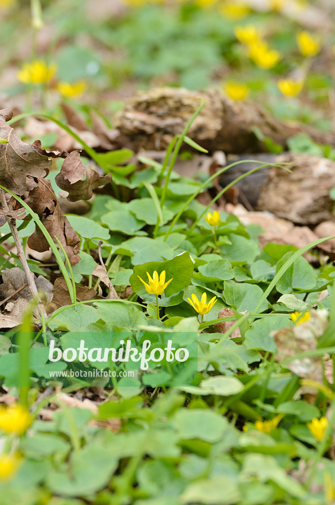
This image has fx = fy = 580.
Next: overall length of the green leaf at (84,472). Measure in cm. 3.5 cm or so.
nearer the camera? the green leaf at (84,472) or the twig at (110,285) Pretty sure it's the green leaf.
